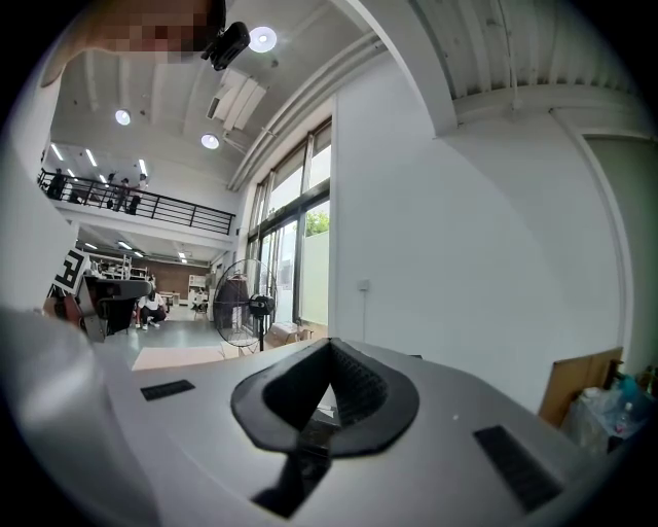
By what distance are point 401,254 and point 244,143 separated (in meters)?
5.183

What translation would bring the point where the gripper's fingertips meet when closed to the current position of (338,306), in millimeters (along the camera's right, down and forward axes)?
(83, 372, 1285)

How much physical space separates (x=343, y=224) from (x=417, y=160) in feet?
2.855

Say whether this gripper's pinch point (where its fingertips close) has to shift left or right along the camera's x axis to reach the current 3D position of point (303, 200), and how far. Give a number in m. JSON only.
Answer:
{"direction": "left", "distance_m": 0.433}

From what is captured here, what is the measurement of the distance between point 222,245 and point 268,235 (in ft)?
7.532

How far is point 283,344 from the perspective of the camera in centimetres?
156.1

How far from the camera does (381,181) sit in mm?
1242

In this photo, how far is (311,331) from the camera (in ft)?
5.724

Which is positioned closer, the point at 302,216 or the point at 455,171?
the point at 455,171

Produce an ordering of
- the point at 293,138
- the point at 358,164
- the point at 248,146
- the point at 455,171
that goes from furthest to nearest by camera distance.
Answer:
the point at 248,146 > the point at 293,138 > the point at 358,164 > the point at 455,171

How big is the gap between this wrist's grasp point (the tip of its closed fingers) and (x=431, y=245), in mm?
1080

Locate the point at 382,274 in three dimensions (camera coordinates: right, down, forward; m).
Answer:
(0.401, 0.109, 1.145)

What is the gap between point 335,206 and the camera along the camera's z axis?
158.0 cm

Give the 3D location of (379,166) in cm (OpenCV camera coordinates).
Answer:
(45.7, -86.9, 127.0)

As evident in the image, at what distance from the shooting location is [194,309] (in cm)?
436.6

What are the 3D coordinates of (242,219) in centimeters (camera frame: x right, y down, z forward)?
(-258.7, -118.2, 410.0)

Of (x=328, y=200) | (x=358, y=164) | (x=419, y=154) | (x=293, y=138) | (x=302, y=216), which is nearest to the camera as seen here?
(x=419, y=154)

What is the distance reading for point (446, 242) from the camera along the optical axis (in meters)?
0.861

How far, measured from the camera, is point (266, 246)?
10.920 ft

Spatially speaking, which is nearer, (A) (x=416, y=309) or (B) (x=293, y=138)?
(A) (x=416, y=309)

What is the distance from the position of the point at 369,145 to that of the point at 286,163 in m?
2.901

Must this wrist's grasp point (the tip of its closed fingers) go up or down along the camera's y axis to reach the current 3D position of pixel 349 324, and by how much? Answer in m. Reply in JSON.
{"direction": "down", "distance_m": 0.510}

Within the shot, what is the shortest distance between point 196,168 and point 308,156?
4198 millimetres

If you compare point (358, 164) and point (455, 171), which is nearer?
point (455, 171)

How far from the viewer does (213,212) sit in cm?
425.8

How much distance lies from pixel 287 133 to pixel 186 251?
557.1 cm

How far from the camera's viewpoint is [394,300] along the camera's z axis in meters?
1.057
